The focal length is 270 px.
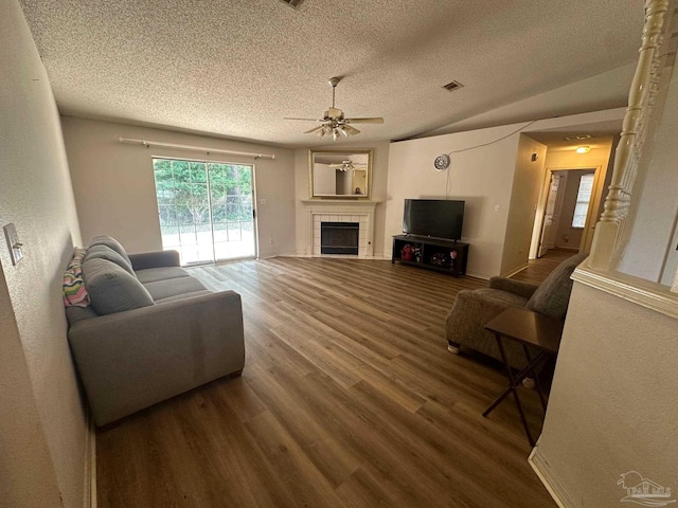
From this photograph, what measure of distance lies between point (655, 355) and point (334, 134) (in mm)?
3176

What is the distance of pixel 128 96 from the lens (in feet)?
10.1

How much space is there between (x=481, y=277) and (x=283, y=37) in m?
4.44

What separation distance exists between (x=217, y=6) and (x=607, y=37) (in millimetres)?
3563

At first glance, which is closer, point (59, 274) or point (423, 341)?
point (59, 274)

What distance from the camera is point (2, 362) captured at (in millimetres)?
669

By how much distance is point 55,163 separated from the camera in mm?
2270

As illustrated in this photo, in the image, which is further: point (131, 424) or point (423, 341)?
point (423, 341)

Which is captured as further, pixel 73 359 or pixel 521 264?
pixel 521 264

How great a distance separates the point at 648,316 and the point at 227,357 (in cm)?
219

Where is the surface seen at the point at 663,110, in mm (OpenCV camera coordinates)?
(2972, -1314, 2449)

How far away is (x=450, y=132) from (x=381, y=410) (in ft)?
16.6

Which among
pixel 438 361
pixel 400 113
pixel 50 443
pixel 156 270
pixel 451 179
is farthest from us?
pixel 451 179

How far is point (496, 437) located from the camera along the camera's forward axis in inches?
60.8

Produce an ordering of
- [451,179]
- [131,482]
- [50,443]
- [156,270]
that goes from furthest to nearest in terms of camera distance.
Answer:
[451,179]
[156,270]
[131,482]
[50,443]

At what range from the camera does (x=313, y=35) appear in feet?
7.16

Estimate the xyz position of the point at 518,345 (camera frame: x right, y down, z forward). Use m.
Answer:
(1.31, 0.67, 1.95)

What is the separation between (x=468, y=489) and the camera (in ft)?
4.16

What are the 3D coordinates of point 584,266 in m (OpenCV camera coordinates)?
(1.19, 0.06, 1.30)

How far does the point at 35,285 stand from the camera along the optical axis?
3.24 ft

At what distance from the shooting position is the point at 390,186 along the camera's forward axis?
578 centimetres

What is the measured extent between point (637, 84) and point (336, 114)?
2.33 meters

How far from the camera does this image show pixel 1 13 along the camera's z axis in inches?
43.3
